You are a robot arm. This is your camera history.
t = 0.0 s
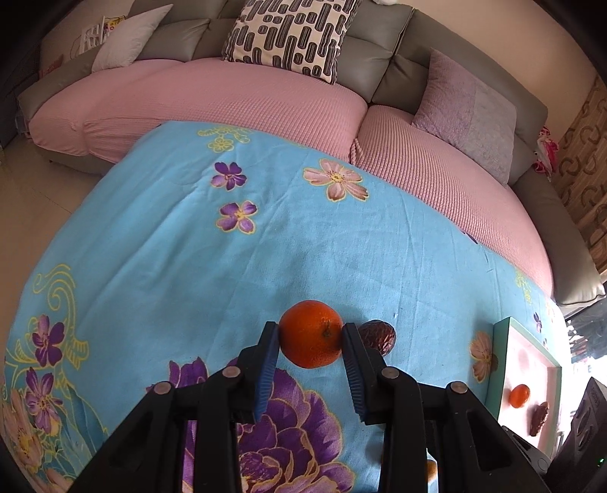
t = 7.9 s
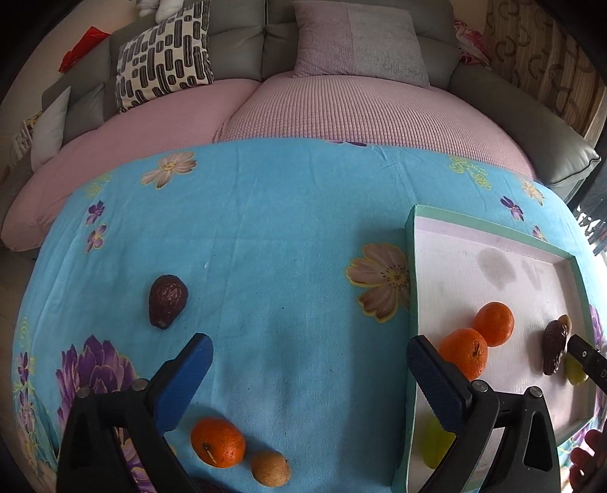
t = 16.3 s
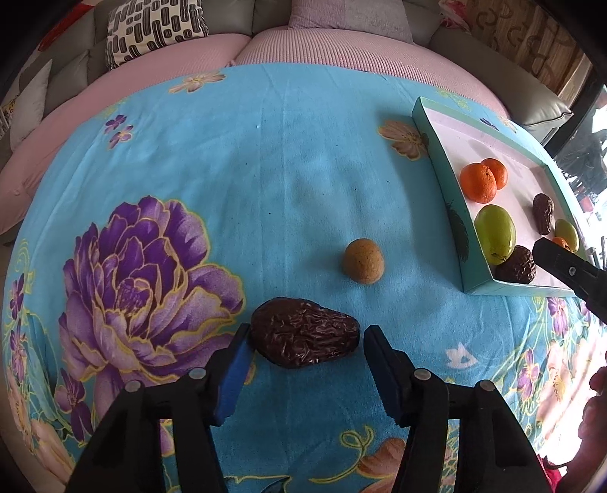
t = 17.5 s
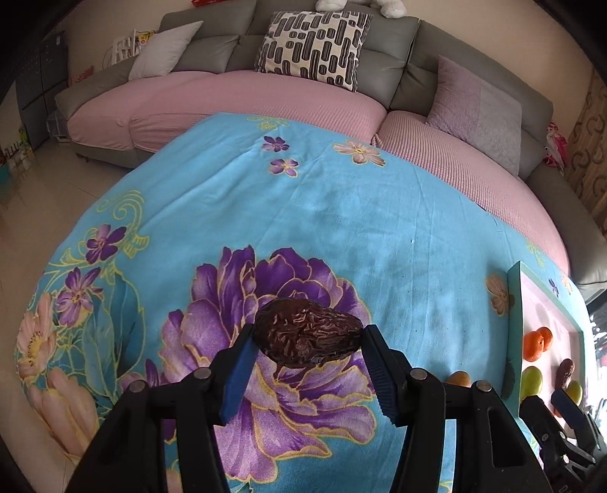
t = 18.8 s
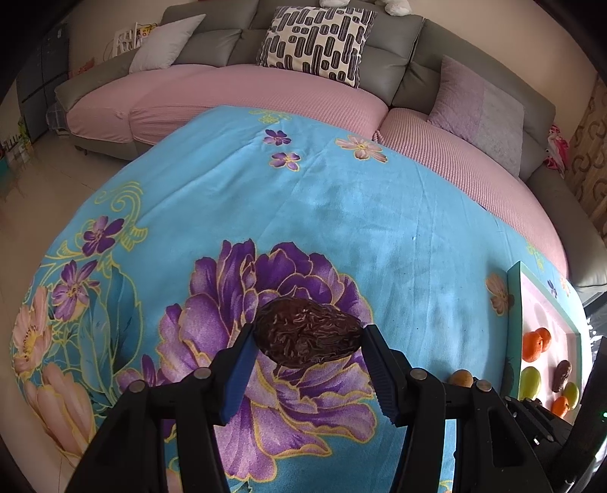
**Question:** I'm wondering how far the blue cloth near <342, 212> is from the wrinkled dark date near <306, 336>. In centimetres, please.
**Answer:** approx. 17.4 cm

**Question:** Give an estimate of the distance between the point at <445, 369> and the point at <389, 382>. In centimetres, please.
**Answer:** approx. 14.4 cm

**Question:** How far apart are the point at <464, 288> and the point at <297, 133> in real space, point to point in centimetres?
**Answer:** approx. 31.9 cm

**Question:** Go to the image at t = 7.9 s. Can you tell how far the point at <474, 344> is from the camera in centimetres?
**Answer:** approx. 11.9 cm

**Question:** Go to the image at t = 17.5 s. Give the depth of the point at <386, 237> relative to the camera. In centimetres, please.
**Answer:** approx. 24.8 cm

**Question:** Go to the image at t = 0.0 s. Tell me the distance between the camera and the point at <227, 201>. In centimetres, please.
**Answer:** approx. 22.5 cm

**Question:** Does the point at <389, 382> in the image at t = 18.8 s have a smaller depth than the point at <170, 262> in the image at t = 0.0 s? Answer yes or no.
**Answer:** yes

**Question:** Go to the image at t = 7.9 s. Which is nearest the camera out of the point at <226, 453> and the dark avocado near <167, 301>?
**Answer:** the point at <226, 453>

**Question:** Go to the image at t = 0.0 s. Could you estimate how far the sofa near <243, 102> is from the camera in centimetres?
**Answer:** approx. 36.2 cm

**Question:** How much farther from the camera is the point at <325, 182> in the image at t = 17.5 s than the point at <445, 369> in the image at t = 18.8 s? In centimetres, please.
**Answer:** 10.8 cm

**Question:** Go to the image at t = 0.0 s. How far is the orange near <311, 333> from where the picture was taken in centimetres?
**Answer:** approx. 11.2 cm

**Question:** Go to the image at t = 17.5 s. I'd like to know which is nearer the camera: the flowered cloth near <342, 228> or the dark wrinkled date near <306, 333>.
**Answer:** the dark wrinkled date

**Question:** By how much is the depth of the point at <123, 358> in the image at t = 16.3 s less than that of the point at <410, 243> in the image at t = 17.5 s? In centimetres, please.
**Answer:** 14.4 cm

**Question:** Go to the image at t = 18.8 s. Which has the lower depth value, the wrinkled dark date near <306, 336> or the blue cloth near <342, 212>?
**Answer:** the wrinkled dark date

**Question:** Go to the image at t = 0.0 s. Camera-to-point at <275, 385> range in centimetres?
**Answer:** approx. 15.8 cm

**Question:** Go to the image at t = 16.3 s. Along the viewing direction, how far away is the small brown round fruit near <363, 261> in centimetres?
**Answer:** approx. 12.6 cm

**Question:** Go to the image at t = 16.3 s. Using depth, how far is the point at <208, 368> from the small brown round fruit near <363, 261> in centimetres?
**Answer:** approx. 9.4 cm

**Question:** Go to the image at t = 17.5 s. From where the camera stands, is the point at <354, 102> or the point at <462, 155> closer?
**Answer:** the point at <462, 155>

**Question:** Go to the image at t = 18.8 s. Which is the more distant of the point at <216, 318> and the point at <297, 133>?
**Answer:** the point at <297, 133>

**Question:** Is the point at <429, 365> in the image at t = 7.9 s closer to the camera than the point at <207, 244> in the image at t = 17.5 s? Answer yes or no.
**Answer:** yes

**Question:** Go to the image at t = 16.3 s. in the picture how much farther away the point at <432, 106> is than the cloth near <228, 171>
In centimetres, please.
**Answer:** approx. 3.7 cm

